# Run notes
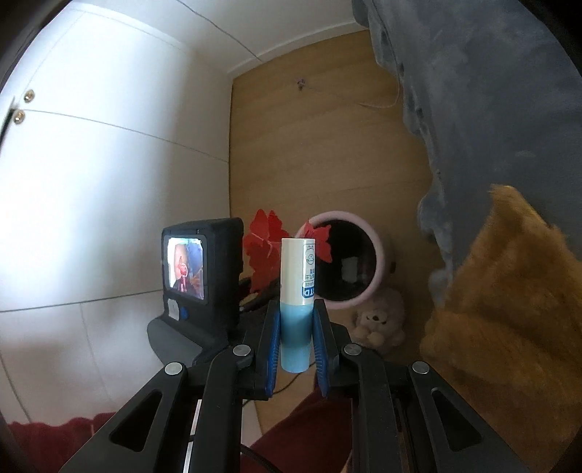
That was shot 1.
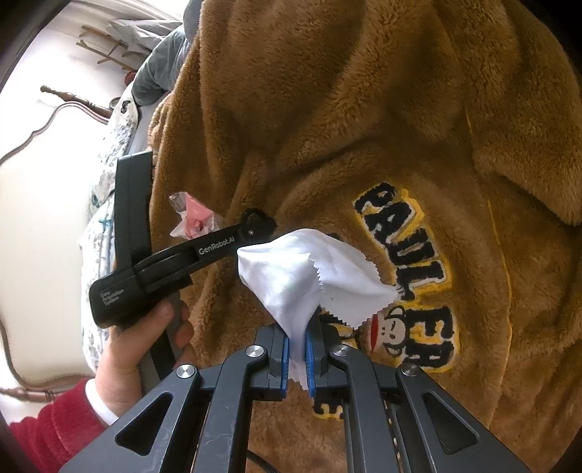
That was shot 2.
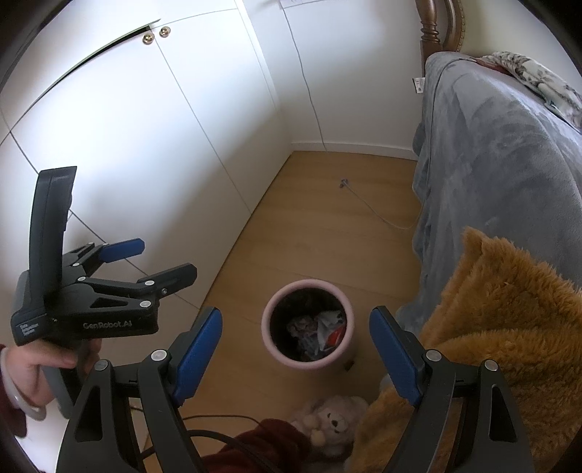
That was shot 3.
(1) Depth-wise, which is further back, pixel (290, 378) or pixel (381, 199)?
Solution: pixel (381, 199)
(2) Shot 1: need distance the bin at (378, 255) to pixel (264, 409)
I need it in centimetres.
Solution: 81.7 cm
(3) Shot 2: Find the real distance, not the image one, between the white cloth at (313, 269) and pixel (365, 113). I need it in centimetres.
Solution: 12.3 cm
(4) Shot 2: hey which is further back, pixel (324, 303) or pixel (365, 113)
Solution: pixel (365, 113)
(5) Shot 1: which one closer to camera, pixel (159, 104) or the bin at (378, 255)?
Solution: the bin at (378, 255)
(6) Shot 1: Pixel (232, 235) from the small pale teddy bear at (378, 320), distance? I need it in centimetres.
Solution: 45.6 cm
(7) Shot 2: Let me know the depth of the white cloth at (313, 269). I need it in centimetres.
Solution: 9.7 cm
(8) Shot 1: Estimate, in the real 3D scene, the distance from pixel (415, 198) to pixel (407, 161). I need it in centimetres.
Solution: 10.3 cm
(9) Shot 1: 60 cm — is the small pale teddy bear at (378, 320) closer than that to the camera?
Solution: yes
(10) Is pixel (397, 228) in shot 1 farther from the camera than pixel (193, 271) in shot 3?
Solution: yes
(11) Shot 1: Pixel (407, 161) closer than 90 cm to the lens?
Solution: yes
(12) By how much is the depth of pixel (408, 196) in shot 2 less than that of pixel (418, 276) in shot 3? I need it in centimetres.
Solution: 42.9 cm
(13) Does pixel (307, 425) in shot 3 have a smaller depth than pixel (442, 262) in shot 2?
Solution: no
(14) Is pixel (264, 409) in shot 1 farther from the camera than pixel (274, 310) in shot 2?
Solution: yes
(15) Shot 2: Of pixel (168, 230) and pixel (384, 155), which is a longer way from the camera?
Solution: pixel (168, 230)
